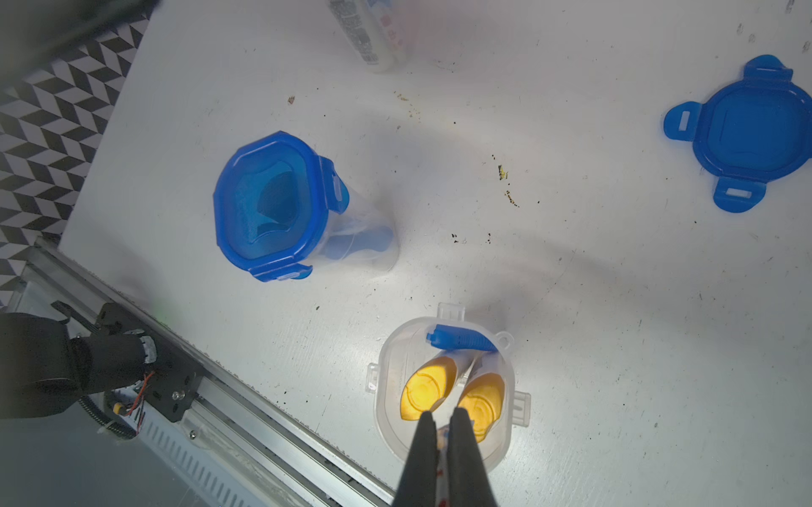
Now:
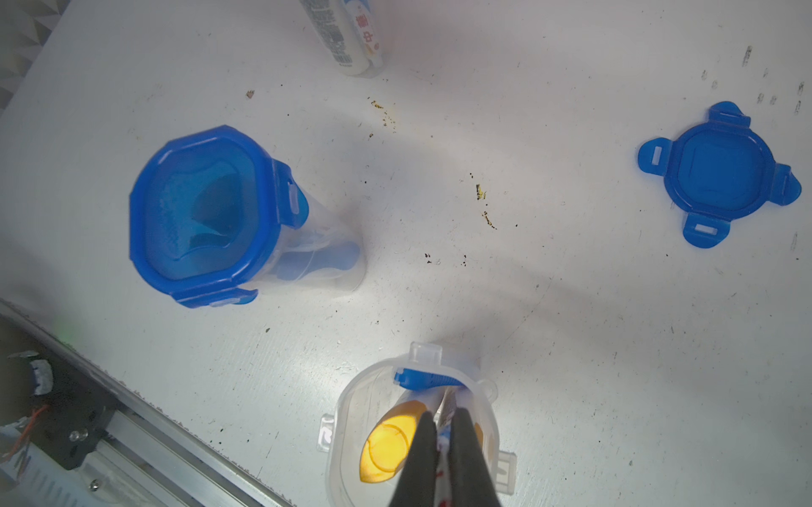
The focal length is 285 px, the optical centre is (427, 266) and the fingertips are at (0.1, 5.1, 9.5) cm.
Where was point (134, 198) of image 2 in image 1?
[217, 196]
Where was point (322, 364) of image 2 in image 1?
[365, 336]
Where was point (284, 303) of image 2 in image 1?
[330, 283]
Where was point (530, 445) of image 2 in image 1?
[554, 408]
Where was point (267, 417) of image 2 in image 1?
[321, 381]
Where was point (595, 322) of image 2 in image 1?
[619, 291]
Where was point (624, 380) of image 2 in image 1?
[649, 346]
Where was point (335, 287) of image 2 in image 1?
[373, 268]
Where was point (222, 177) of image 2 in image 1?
[280, 174]
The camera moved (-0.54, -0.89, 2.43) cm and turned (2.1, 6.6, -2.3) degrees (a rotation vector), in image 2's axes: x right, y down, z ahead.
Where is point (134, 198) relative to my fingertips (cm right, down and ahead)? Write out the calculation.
In image 1: (217, 196)
Lens distortion: small
Corrected for the turn = (217, 196) rotated by (-2.1, -6.6, 2.3) degrees = (167, 191)
Parallax in x = 167 - 134 = 33 px
Pixels from centre = 167 - 427 = -260 px
Depth = (focal length · move right - pixels from centre · move ahead) / parallax = (285 · (-0.54) - (-260) · 2.43) / 33 = (-153.9 - (-631.8)) / 33 = 477.9 / 33 = 14.5 cm
Right of the camera ≈ -15.1 cm
Down from the camera ≈ -3.2 cm
Offset = (right, down, depth) - fingertips = (-15.1, -3.2, 14.5) - (0.1, 5.1, 9.5) = (-15.2, -8.3, 5.0) cm
Is that point where the fingertips would close? no
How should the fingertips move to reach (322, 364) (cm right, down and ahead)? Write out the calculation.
In image 1: (365, 336)
Lens distortion: small, but non-square pixels can throw off triangulation
Depth ≈ 27.1 cm
Right of the camera ≈ -10.2 cm
Down from the camera ≈ 8.9 cm
Offset = (right, down, depth) - fingertips = (-10.2, 8.9, 27.1) - (0.1, 5.1, 9.5) = (-10.3, 3.8, 17.6) cm
Is that point where the fingertips would close? no
